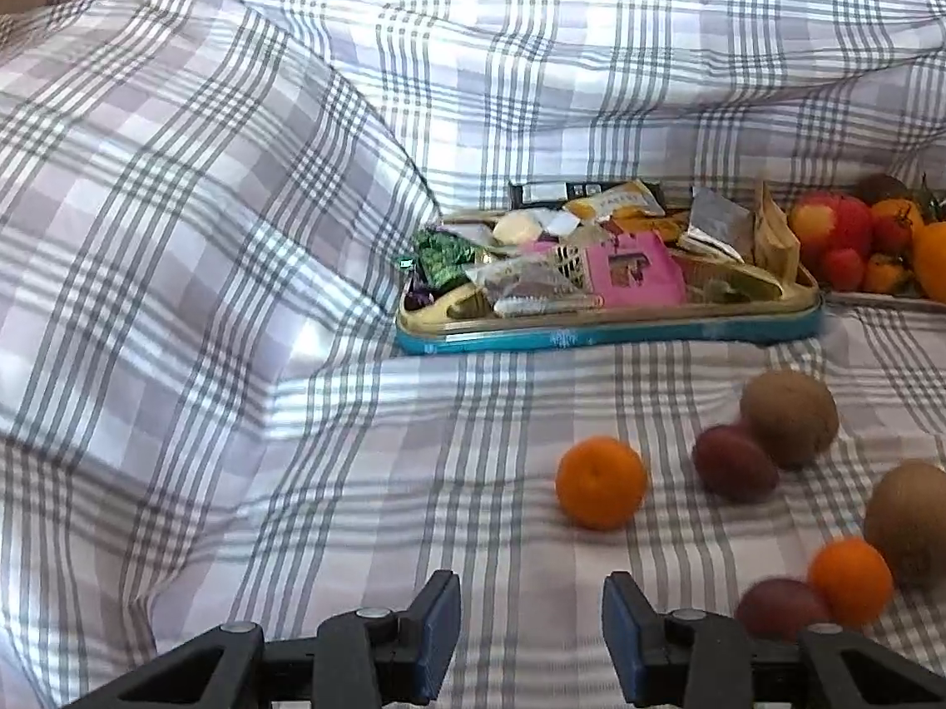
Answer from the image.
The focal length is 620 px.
Tell me if the mandarin is wider than 72 millimetres. Yes or no? no
Measure the width of the purple fruit from the image. (Unit: mm) 46 millimetres
How far off is the kiwi from whoever took this picture? (Unit: mm) 299 millimetres
Between the purple fruit and the teal tin, which is at greater depth? the teal tin
